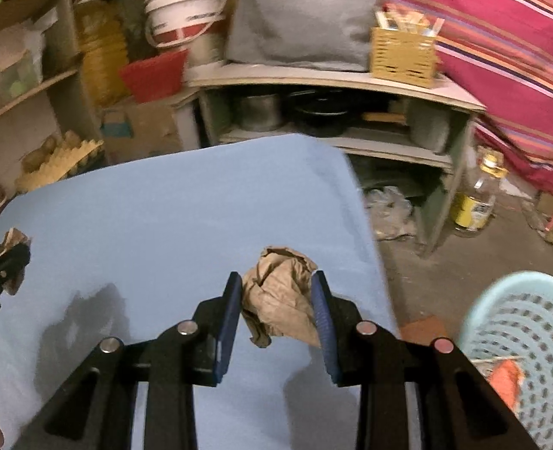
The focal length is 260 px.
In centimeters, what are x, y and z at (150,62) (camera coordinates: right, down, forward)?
(-34.6, -43.8, 56.4)

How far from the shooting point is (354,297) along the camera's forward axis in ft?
0.708

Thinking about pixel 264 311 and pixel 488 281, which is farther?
pixel 488 281

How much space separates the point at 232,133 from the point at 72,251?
25.02 inches

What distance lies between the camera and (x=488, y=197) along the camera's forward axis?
76.4 cm

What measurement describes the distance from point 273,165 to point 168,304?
238 millimetres

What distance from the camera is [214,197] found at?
33.2 cm

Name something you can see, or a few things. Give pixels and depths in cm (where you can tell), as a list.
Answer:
- striped pink cloth (510,26)
- pale blue perforated basket (544,361)
- bottle (478,194): 76.7 cm
- smaller crumpled brown paper wad (278,297): 11.6 cm

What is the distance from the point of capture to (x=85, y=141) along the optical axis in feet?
2.301

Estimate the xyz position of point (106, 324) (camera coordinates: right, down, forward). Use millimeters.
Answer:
(-165, 100, 206)

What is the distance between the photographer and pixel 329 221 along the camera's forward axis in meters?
0.285

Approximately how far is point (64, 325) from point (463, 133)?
857mm

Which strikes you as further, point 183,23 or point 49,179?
point 183,23

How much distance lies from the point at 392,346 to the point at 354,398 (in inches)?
5.01

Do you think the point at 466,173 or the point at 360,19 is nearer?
the point at 360,19

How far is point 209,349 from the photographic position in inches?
2.81

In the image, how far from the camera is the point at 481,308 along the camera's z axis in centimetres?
16.6

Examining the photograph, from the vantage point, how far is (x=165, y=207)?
0.325 m
